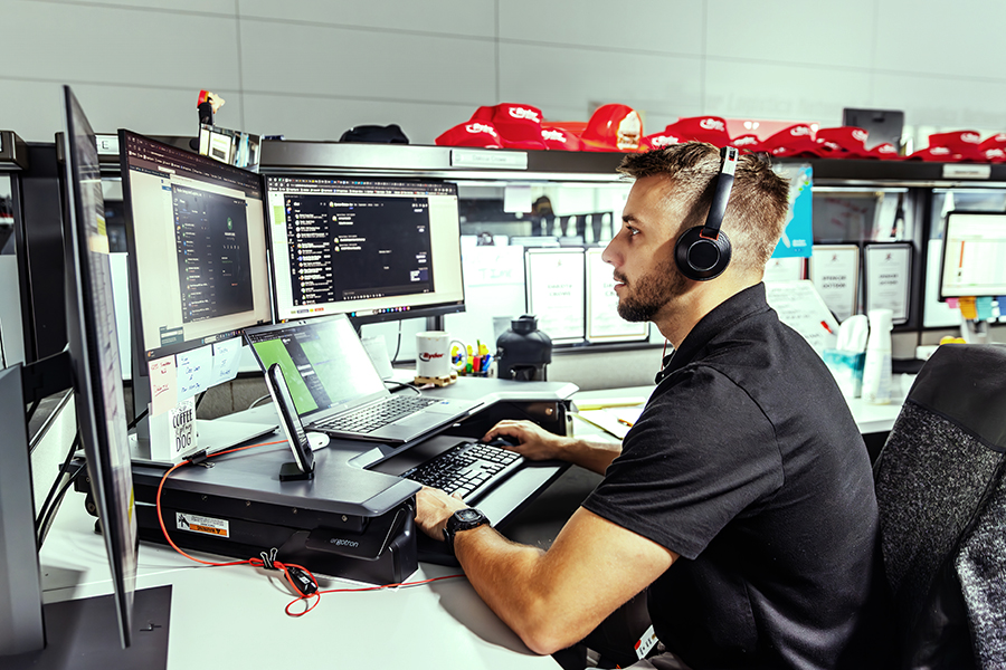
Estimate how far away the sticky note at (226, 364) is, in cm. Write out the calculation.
Endpoints: (241, 337), (211, 385)
Real size ≈ 10.3 cm
Size in pixels = sqrt((241 - 211)^2 + (385 - 337)^2) = 57 px
Focal length ≈ 620 px
Distance = focal length * real size / size in pixels = 620 * 10.3 / 57 = 112.0 cm
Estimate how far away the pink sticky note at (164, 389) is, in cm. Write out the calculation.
Endpoints: (161, 357), (165, 412)
Real size ≈ 8.1 cm
Size in pixels = sqrt((165 - 161)^2 + (412 - 357)^2) = 55 px
Distance = focal length * real size / size in pixels = 620 * 8.1 / 55 = 91.3 cm
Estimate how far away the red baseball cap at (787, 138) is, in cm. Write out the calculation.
Endpoints: (755, 150), (818, 149)
Real size ≈ 17.7 cm
Size in pixels = sqrt((818 - 755)^2 + (150 - 149)^2) = 63 px
Distance = focal length * real size / size in pixels = 620 * 17.7 / 63 = 174.2 cm
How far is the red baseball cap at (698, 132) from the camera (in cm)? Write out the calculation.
Endpoints: (665, 129), (730, 138)
Real size ≈ 18.0 cm
Size in pixels = sqrt((730 - 665)^2 + (138 - 129)^2) = 66 px
Distance = focal length * real size / size in pixels = 620 * 18.0 / 66 = 169.1 cm
